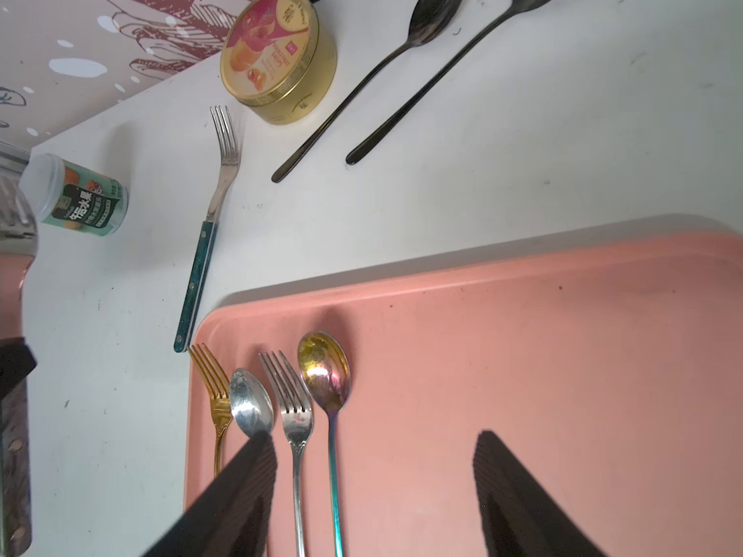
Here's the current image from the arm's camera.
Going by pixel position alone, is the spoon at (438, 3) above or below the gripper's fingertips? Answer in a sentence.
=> In the photo, the spoon at (438, 3) is above the gripper's fingertips.
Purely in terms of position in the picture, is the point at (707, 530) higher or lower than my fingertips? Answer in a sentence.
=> In the picture, the point at (707, 530) appears lower than the fingertips.
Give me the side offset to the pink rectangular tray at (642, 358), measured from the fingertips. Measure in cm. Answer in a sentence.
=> Relative to the jaws, the side-to-side position of the pink rectangular tray at (642, 358) is 14.1 cm to the right.
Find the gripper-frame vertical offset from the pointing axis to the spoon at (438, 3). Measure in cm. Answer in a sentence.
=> The TCP, moving up or down in the tool frame to center on the spoon at (438, 3), needs to go 14.0 cm up.
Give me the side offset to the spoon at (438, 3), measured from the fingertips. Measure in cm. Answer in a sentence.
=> Relative to the jaws, the side-to-side position of the spoon at (438, 3) is 4.8 cm to the right.
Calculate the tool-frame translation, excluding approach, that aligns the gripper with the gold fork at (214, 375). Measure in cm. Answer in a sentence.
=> The alignment correction needed for the gold fork at (214, 375) in the end effector's frame is 13.1 cm to the left and 11.0 cm down.
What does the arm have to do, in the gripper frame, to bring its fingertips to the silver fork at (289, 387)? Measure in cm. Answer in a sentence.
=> The hand-frame displacement from the fingertips to the silver fork at (289, 387) is 6.3 cm to the left, 9.8 cm down and 11.5 cm forward.
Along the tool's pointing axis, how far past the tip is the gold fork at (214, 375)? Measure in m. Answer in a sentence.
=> Only counting the approach direction, the gold fork at (214, 375) is forward of the fingertip plane by 0.138 m.
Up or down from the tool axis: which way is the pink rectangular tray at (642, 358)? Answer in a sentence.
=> In the gripper's frame, pointing straight at the pink rectangular tray at (642, 358) requires the gripper to move down.
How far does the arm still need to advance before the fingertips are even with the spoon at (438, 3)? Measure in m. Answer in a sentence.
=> The gripper's remaining advance to be level with the spoon at (438, 3) is 0.245 m.
